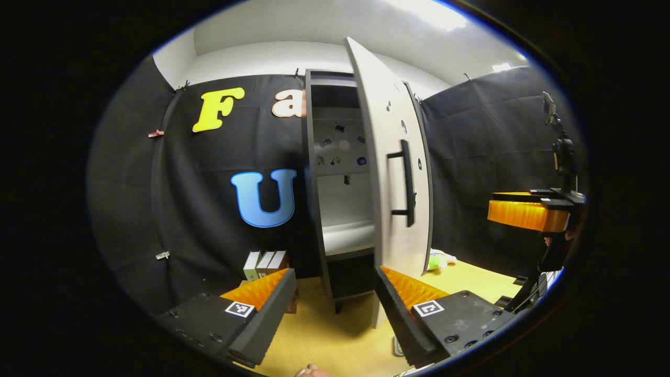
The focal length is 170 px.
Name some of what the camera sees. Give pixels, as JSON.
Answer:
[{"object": "table", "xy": [335, 335]}, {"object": "half-open cabinet door", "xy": [390, 173]}]

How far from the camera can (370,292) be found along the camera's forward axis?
1.444 ft

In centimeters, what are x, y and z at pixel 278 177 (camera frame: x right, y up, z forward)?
(-26.0, 7.0, 76.9)

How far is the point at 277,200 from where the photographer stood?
767 mm

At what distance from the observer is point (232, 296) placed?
0.08 m

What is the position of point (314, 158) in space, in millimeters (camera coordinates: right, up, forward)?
(-45, 89, 406)

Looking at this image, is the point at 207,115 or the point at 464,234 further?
the point at 464,234

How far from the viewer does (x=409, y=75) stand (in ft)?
3.94

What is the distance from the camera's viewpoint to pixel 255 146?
0.74 meters

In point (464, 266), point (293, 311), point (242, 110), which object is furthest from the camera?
point (242, 110)

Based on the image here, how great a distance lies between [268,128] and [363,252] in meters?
0.77

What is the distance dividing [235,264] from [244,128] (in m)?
0.80

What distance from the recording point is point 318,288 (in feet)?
2.10

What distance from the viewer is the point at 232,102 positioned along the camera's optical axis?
68.5 cm

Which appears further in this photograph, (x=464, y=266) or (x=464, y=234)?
(x=464, y=234)

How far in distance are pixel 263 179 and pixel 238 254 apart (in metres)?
0.46

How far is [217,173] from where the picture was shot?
2.216 ft

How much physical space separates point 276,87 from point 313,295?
49.10 inches
